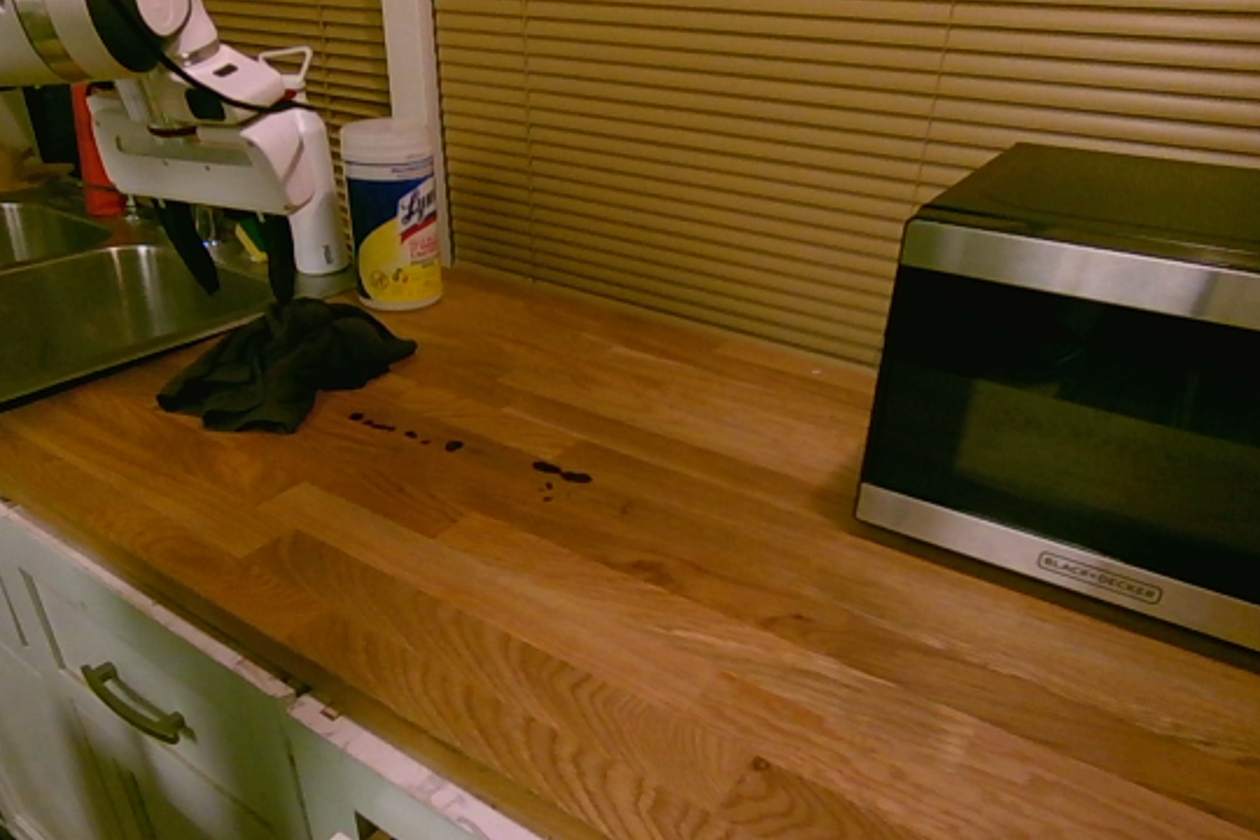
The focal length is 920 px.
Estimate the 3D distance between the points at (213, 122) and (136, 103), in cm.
6.2
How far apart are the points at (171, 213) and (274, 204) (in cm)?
13.0
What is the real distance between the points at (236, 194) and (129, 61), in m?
0.156
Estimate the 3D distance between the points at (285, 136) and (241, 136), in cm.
3.4
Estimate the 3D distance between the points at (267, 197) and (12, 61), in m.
0.191
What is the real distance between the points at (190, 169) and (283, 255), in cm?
9.7
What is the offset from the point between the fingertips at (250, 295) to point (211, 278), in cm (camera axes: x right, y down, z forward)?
-3.9, -1.6, 0.5
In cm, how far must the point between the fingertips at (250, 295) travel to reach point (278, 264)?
6.9
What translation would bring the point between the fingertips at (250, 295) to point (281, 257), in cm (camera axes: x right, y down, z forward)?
4.5, -2.2, -5.2
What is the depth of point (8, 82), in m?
0.616
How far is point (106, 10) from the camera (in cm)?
57.2
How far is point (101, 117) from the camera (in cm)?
75.8
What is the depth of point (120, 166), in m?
0.786
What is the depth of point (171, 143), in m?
0.749
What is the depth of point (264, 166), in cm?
71.6
